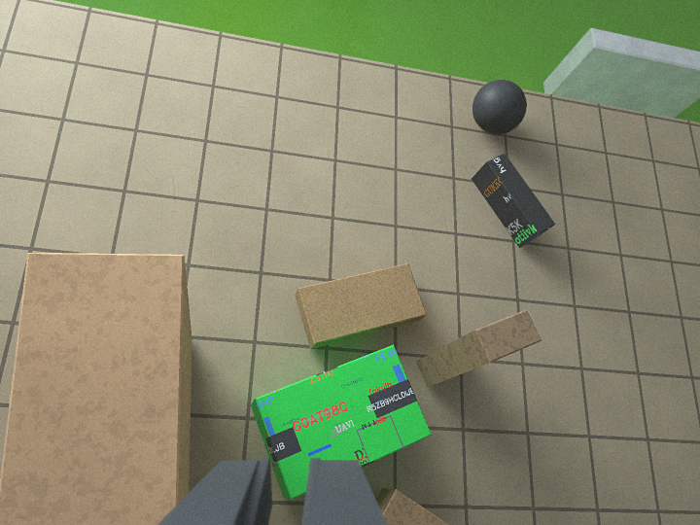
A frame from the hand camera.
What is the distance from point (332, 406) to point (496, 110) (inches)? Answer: 10.3
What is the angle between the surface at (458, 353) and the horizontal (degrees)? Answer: 90
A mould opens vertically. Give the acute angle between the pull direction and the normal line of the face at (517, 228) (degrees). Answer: 90
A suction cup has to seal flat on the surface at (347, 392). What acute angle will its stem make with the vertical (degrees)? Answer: 0
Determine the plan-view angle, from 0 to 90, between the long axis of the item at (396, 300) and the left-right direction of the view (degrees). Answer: 17
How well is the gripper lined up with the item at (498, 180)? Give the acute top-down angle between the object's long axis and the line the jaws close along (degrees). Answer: 58
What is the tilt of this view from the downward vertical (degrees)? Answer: 24
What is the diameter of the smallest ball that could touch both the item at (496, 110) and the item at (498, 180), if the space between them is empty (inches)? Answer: 1.0
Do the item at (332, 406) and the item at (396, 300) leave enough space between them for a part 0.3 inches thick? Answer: yes
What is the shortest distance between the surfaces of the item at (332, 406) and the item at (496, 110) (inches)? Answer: 8.1
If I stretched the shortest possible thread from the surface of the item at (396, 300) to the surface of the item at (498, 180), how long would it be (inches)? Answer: 3.8
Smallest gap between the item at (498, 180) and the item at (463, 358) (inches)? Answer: 3.8
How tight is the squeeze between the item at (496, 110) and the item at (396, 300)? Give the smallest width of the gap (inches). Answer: 5.5
